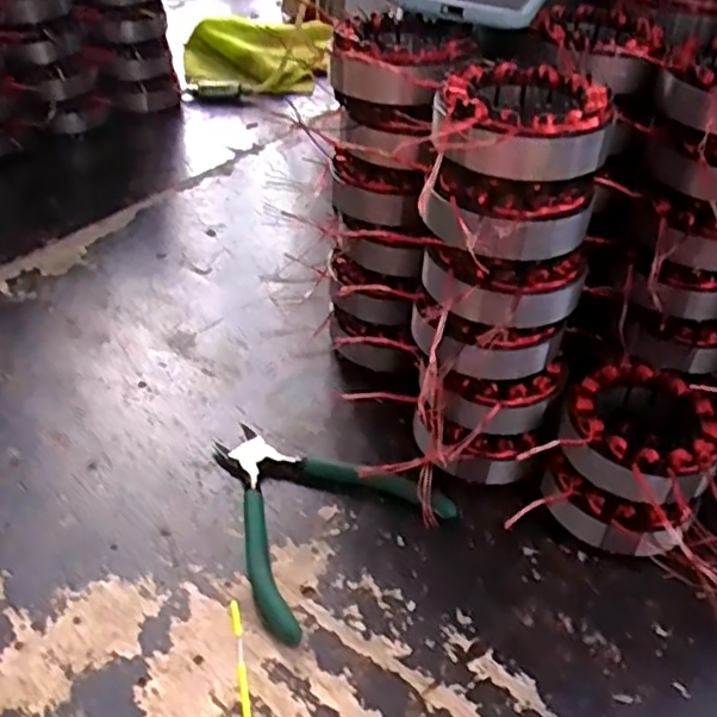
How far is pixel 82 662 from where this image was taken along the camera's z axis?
367 mm

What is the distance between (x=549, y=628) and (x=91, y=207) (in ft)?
2.009

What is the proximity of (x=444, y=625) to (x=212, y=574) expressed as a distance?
0.128 meters

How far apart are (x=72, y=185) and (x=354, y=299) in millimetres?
407

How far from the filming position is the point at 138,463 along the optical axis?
46.9cm

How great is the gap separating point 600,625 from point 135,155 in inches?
26.94

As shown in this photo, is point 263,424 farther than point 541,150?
Yes

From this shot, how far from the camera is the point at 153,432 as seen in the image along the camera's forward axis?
19.20 inches

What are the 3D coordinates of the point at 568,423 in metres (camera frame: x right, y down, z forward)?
(0.120, 0.037, 0.431)

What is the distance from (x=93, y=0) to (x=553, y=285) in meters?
0.607

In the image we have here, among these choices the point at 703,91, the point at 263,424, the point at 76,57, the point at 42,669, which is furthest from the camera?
the point at 76,57

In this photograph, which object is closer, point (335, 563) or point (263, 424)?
point (335, 563)

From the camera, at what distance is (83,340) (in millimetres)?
552

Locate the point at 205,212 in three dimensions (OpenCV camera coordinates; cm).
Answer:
(-14.0, -13.3, 68.8)

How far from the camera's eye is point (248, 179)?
0.732 metres

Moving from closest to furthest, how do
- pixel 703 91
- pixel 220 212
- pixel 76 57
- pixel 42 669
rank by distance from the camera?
pixel 42 669 → pixel 703 91 → pixel 220 212 → pixel 76 57

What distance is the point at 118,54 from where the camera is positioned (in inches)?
31.20

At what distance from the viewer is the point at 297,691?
0.364 meters

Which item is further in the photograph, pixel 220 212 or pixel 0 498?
pixel 220 212

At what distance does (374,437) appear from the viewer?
504 mm

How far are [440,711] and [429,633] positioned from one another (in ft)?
0.136

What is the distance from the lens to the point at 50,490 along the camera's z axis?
17.68 inches

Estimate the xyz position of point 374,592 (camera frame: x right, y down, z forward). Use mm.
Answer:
(9, 127, 408)
